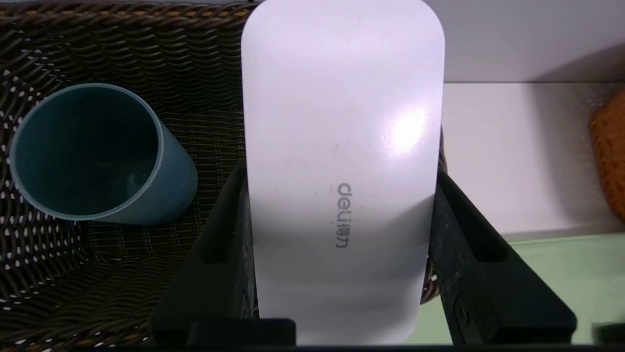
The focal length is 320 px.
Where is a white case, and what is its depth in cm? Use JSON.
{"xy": [343, 56], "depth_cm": 9.9}
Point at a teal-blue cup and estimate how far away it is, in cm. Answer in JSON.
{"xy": [103, 166], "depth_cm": 23.3}
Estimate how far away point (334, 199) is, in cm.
11.0
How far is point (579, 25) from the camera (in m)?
0.25
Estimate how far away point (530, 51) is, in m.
0.29
